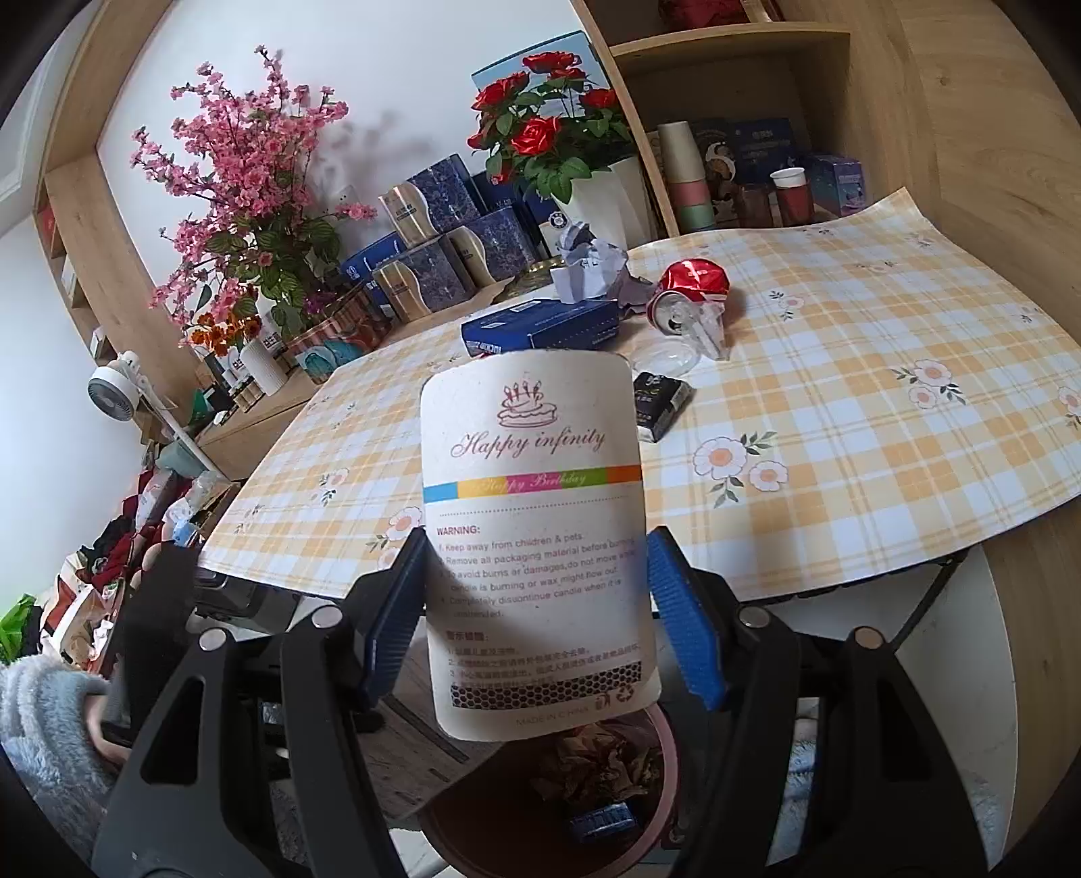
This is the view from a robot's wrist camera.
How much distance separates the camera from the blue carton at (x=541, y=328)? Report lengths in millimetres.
380 millimetres
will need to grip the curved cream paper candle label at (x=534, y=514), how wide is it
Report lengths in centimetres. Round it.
6 centimetres
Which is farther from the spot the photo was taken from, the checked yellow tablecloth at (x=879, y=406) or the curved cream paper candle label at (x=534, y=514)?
the checked yellow tablecloth
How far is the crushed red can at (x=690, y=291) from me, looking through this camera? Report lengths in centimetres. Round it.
37 centimetres
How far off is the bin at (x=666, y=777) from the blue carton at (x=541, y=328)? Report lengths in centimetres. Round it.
41 centimetres
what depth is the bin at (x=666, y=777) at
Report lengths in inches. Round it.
9 inches
